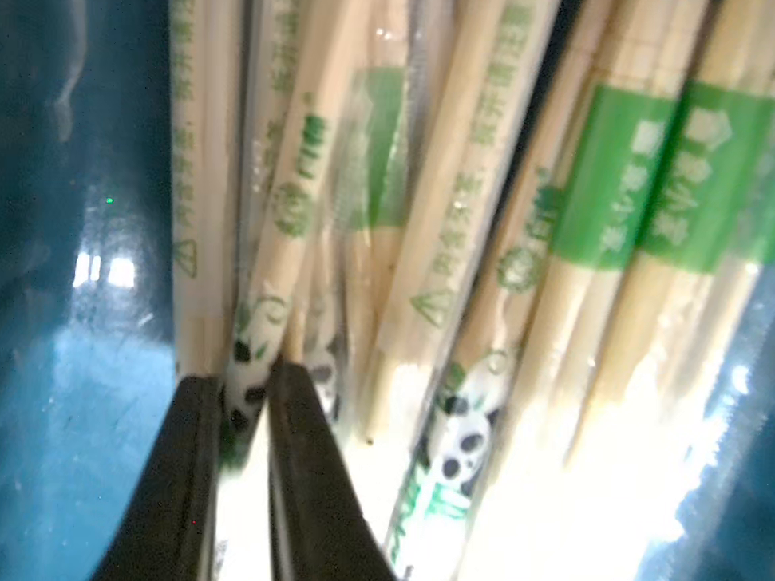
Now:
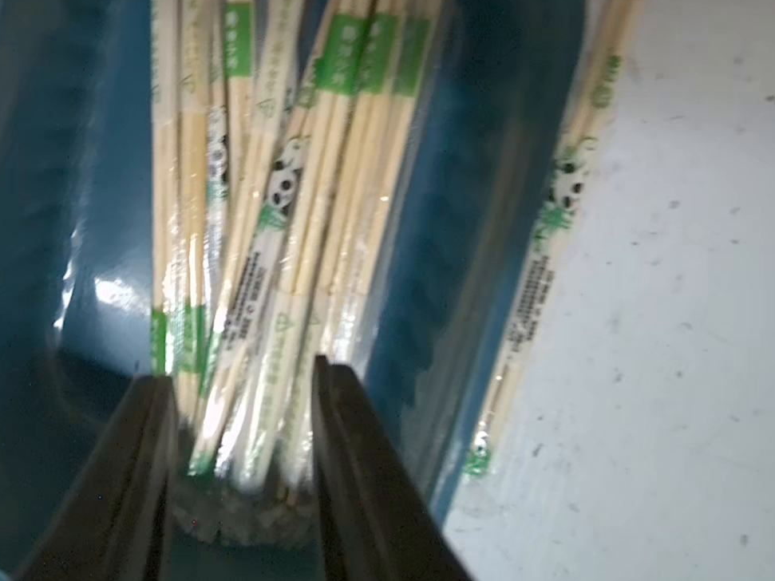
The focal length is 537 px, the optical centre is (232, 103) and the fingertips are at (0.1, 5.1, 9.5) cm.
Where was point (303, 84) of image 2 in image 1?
[517, 240]
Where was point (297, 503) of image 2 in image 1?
out of view
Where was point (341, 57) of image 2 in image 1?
[619, 194]
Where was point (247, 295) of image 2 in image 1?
out of view
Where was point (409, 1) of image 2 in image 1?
out of view
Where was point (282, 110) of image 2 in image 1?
[467, 303]
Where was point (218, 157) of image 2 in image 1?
[324, 378]
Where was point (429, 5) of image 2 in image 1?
out of view
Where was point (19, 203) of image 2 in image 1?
out of view
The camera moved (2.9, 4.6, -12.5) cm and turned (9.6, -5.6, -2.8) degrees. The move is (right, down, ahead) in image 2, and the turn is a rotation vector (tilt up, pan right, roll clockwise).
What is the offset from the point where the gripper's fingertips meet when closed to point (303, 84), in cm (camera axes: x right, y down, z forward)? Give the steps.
In image 1: (517, 240)
Lens distortion: small
Without the rotation = (517, 240) rotated by (-9.6, 5.6, 2.8) degrees = (599, 371)
Shift in x = 599 − 303 = 296 px
Pixels from centre = 599 − 232 = 367 px
Depth = (focal length × move right − pixels from centre × move ahead) / shift = (537 × 2.9 − 367 × (-12.5)) / 296 = (1557.3 − (-4587.5)) / 296 = 6144.8 / 296 = 20.8 cm
Right of the camera = (x − centre x) × depth / focal length = (303 − 232) × 20.8 / 537 = 2.8 cm
Down from the camera = (y − centre y) × depth / focal length = (84 − 103) × 20.8 / 537 = -0.7 cm
From the fingertips = (right, down, depth) − fingertips = (2.8, -0.7, 20.8) − (0.1, 5.1, 9.5) = (2.7, -5.8, 11.3) cm
Is that point where the fingertips would close? no
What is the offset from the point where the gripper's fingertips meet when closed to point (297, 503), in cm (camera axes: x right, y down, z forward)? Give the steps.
In image 1: out of view, so can't triangulate
Estimated depth ≈ 21.2 cm
Right of the camera ≈ 2.6 cm
Down from the camera ≈ 14.8 cm
From the fingertips = (right, down, depth) − fingertips = (2.6, 14.8, 21.2) − (0.1, 5.1, 9.5) = (2.5, 9.7, 11.7) cm
Is that point where the fingertips would close? no
